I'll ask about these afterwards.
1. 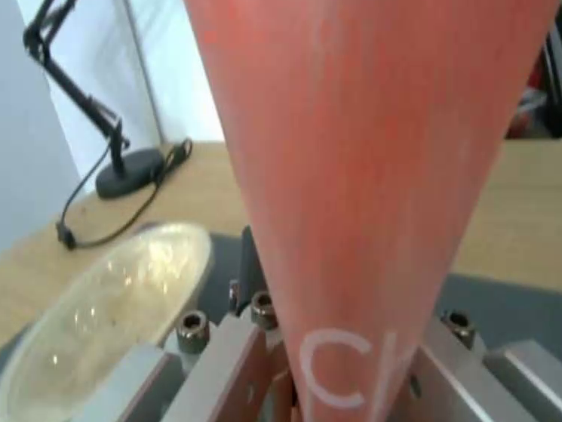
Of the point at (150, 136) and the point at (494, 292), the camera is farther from the point at (150, 136).
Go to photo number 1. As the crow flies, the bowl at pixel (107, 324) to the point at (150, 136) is 66.2 centimetres.
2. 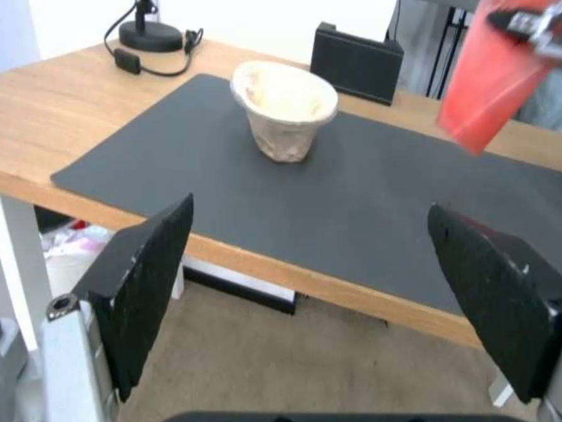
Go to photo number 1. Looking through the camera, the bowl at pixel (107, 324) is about 33.7 centimetres away.
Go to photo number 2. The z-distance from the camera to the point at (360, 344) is 144.8 centimetres.
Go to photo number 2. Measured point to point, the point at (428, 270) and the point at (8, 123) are 52.6 centimetres apart.
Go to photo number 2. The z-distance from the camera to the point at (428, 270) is 34.2 centimetres.
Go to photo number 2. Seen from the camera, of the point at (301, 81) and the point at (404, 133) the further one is the point at (404, 133).
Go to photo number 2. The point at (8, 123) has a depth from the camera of 38.3 centimetres.
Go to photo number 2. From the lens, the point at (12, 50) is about 92.6 centimetres away.
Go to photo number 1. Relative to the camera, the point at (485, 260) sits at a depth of 36.5 centimetres.
